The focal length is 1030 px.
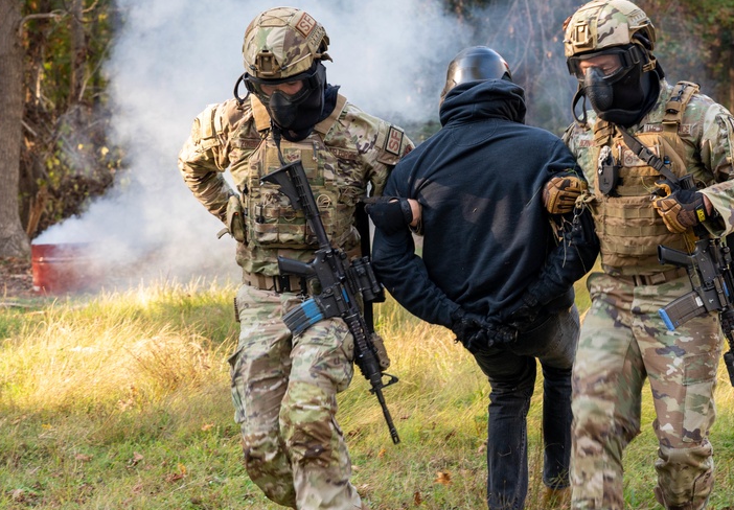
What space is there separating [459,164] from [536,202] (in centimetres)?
33

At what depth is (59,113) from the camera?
17003 millimetres

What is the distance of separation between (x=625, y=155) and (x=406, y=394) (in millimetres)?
2998

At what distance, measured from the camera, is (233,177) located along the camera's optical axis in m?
4.08

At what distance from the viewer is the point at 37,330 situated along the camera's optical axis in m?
7.51

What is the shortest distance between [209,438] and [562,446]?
7.11ft

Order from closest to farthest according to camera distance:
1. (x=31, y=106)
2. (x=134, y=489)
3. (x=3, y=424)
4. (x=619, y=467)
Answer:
(x=619, y=467), (x=134, y=489), (x=3, y=424), (x=31, y=106)

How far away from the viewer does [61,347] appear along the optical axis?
6.93m

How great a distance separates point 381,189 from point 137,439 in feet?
8.36

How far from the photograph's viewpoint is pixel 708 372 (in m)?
3.54

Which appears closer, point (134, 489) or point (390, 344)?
point (134, 489)

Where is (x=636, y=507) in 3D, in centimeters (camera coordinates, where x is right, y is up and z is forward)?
(119, -111, 452)

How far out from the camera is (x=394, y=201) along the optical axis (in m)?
3.87

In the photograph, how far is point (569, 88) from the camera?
41.1 ft

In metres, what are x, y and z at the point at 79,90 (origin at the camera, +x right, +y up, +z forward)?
(-4.69, 2.69, 16.81)

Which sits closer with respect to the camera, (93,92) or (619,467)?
(619,467)

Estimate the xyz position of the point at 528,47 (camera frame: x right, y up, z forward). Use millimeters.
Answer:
(1866, 2397, 12054)

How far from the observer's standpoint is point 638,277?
145 inches

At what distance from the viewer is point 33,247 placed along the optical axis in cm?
1068

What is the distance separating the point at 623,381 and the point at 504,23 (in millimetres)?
9107

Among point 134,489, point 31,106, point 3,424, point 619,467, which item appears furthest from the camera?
point 31,106

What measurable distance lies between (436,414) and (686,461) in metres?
2.51

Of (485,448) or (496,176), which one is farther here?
(485,448)
